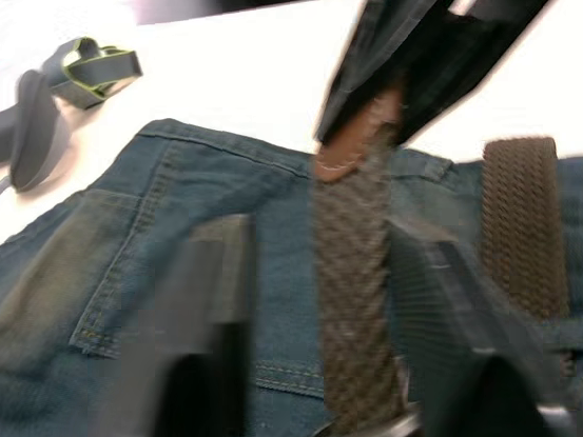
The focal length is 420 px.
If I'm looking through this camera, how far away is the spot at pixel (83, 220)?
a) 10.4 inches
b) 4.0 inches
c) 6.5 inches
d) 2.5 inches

a) 10.4 inches

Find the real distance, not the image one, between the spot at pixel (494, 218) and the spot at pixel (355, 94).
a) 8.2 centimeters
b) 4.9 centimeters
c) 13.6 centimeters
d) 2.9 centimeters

c) 13.6 centimeters

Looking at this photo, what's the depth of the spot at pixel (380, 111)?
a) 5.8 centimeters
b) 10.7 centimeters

b) 10.7 centimeters

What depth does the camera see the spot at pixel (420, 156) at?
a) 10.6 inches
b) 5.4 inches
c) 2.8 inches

a) 10.6 inches

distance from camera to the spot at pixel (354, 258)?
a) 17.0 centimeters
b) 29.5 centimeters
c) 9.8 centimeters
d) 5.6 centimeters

c) 9.8 centimeters

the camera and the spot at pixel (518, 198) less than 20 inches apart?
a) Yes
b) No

a) Yes

